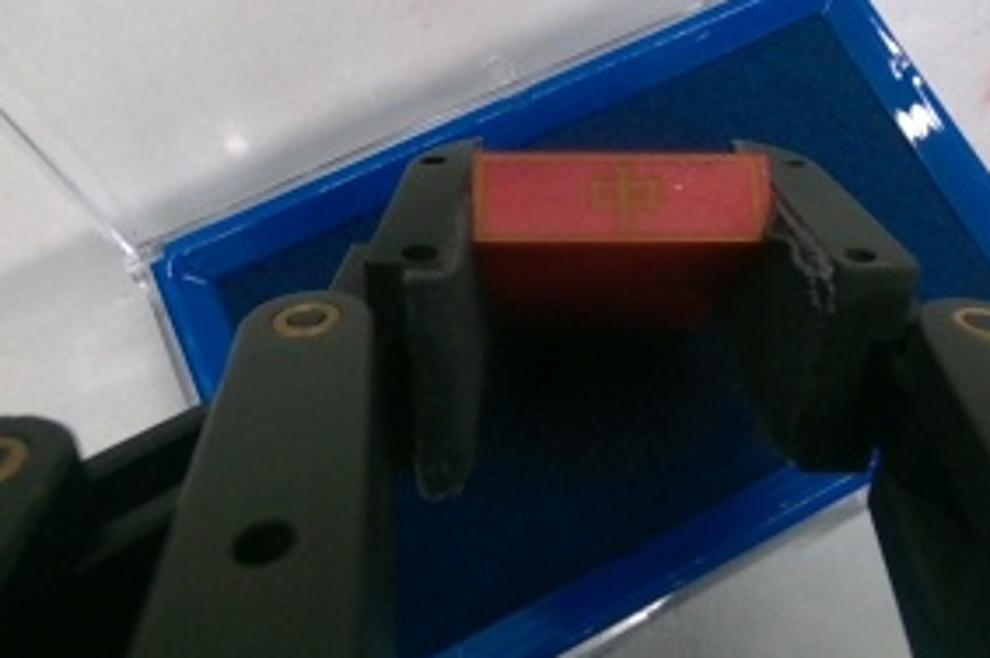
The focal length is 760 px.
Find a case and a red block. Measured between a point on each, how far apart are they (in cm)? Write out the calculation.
Case: pixel (229, 26), depth ≈ 15.1 cm
Red block: pixel (617, 232), depth ≈ 9.3 cm
Difference across the image ≈ 8.5 cm
Depth difference = 15.1 - 9.3 = 5.8 cm
Distance = √(difference across the image² + depth difference²) = √(8.5² + 5.8²) = 10.3 cm
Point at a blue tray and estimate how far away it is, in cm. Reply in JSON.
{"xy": [631, 484], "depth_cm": 11.3}
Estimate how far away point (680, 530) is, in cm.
11.1
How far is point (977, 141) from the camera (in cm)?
14.7
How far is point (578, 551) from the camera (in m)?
0.110
